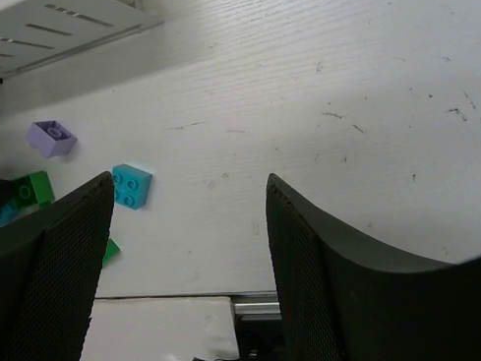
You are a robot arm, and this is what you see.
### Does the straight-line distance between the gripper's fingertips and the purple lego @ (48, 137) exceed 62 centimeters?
Nope.

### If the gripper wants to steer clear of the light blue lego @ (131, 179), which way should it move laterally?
Right.

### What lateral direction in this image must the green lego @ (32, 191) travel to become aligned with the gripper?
Right.

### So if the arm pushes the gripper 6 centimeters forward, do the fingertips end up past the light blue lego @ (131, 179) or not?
Nope.

